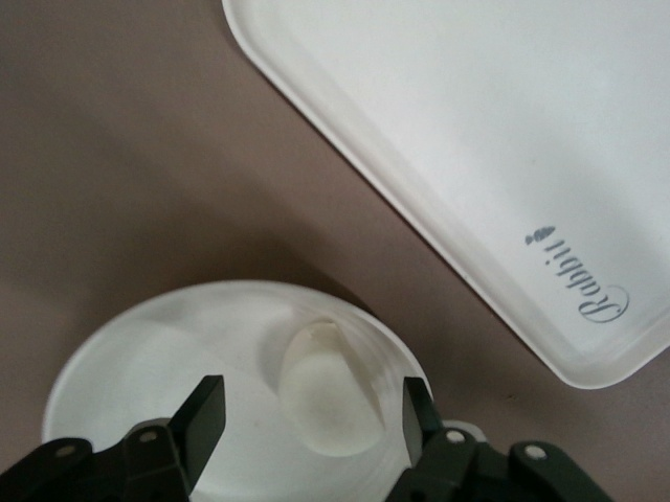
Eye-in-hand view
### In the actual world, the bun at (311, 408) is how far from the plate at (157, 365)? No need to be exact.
about 8 cm

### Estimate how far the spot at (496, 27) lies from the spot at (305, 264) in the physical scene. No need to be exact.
about 14 cm

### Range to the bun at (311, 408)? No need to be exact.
about 21 cm

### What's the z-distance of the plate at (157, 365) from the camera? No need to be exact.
about 21 cm

